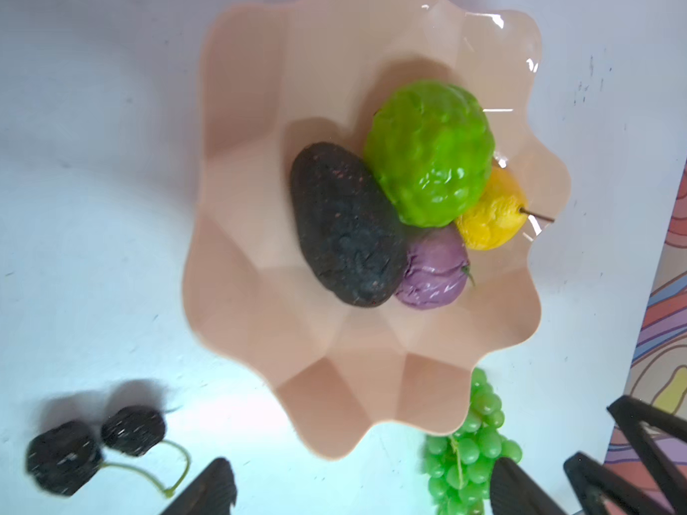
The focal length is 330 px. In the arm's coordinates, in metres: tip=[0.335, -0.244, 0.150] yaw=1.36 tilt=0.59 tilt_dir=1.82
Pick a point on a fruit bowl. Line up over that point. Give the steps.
Fruit bowl: pixel (304, 65)
Going straight down, the gripper lands at: (264, 363)
Error right in the image ≈ 0.029 m
Error up in the image ≈ 0.135 m
Image right, in the arm's axes = (cos(yaw), sin(yaw)) = (cos(1.36), sin(1.36)) = (0.209, 0.978)
Image up, in the arm's axes = (-sin(yaw), cos(yaw)) = (-0.978, 0.209)
Move = error right × image right + error up × image up = 0.029 × (0.209, 0.978) + 0.135 × (-0.978, 0.209) = (-0.126, 0.057) m
New position = tip + move = (0.335, -0.244) + (-0.126, 0.057) = (0.209, -0.187) m
Length of the move = √((-0.126)² + 0.057²) = 0.138 m
Lined up before moving (within 0.02 m)? 0.138 ≥ 0.02, so no
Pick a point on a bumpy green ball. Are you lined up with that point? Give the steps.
Bumpy green ball: pixel (430, 144)
Going straight down, the gripper lands at: (264, 363)
Error right in the image ≈ 0.081 m
Error up in the image ≈ 0.101 m
Image right, in the arm's axes = (cos(yaw), sin(yaw)) = (cos(1.36), sin(1.36)) = (0.209, 0.978)
Image up, in the arm's axes = (-sin(yaw), cos(yaw)) = (-0.978, 0.209)
Move = error right × image right + error up × image up = 0.081 × (0.209, 0.978) + 0.101 × (-0.978, 0.209) = (-0.082, 0.100) m
New position = tip + move = (0.335, -0.244) + (-0.082, 0.100) = (0.253, -0.144) m
Length of the move = √((-0.082)² + 0.100²) = 0.129 m
Lined up (within 0.02 m)? 0.129 ≥ 0.02, so no
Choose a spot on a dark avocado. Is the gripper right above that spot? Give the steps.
Dark avocado: pixel (350, 229)
Going straight down, the gripper lands at: (264, 363)
Error right in the image ≈ 0.044 m
Error up in the image ≈ 0.062 m
Image right, in the arm's axes = (cos(yaw), sin(yaw)) = (cos(1.36), sin(1.36)) = (0.209, 0.978)
Image up, in the arm's axes = (-sin(yaw), cos(yaw)) = (-0.978, 0.209)
Move = error right × image right + error up × image up = 0.044 × (0.209, 0.978) + 0.062 × (-0.978, 0.209) = (-0.051, 0.056) m
New position = tip + move = (0.335, -0.244) + (-0.051, 0.056) = (0.284, -0.188) m
Length of the move = √((-0.051)² + 0.056²) = 0.076 m
Lined up (within 0.02 m)? 0.076 ≥ 0.02, so no
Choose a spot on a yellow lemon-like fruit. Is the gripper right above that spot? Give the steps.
Yellow lemon-like fruit: pixel (490, 223)
Going straight down, the gripper lands at: (264, 363)
Error right in the image ≈ 0.142 m
Error up in the image ≈ 0.063 m
Image right, in the arm's axes = (cos(yaw), sin(yaw)) = (cos(1.36), sin(1.36)) = (0.209, 0.978)
Image up, in the arm's axes = (-sin(yaw), cos(yaw)) = (-0.978, 0.209)
Move = error right × image right + error up × image up = 0.142 × (0.209, 0.978) + 0.063 × (-0.978, 0.209) = (-0.032, 0.152) m
New position = tip + move = (0.335, -0.244) + (-0.032, 0.152) = (0.303, -0.092) m
Length of the move = √((-0.032)² + 0.152²) = 0.155 m
Lined up (within 0.02 m)? 0.155 ≥ 0.02, so no
